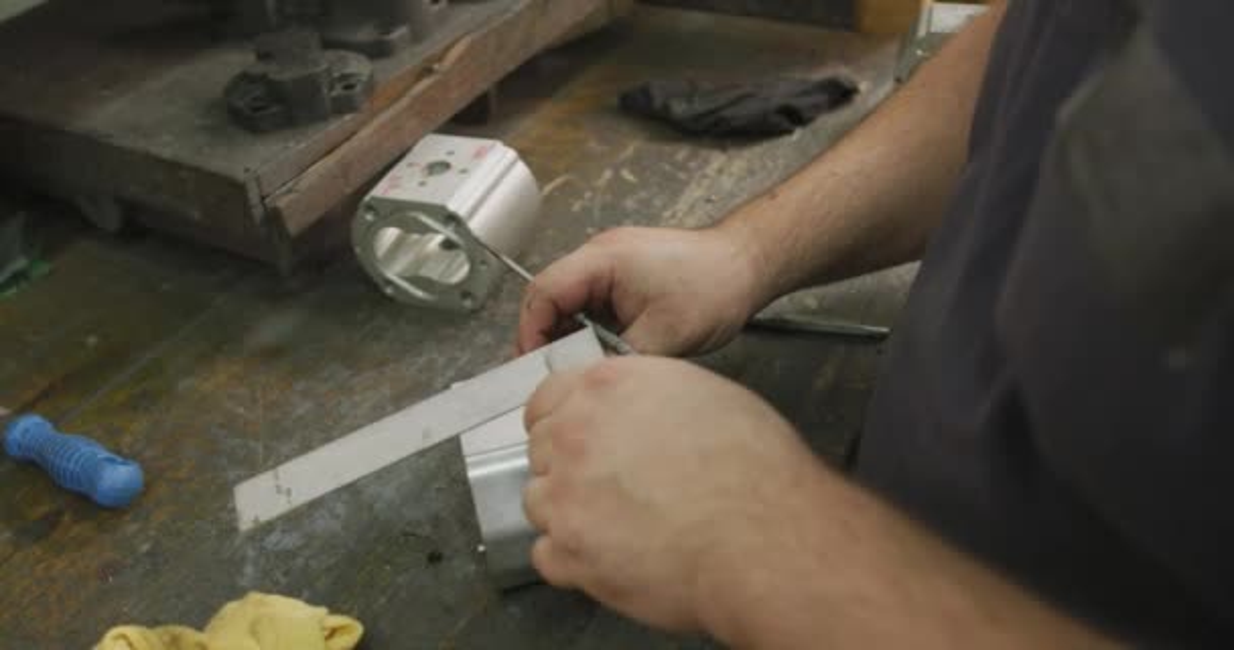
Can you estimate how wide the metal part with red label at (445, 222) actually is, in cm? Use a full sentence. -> The real width of the metal part with red label at (445, 222) is roughly 7.6cm.
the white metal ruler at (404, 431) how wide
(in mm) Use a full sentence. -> The breadth of the white metal ruler at (404, 431) is about 19mm.
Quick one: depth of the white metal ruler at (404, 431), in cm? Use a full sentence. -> The white metal ruler at (404, 431) lies at roughly 64.2cm from the camera.
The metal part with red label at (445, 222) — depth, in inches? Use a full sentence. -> Seen from the camera, the metal part with red label at (445, 222) lies at a depth of 28.7in.
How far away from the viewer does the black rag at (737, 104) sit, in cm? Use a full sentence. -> From the lens, the black rag at (737, 104) is about 86.5cm away.
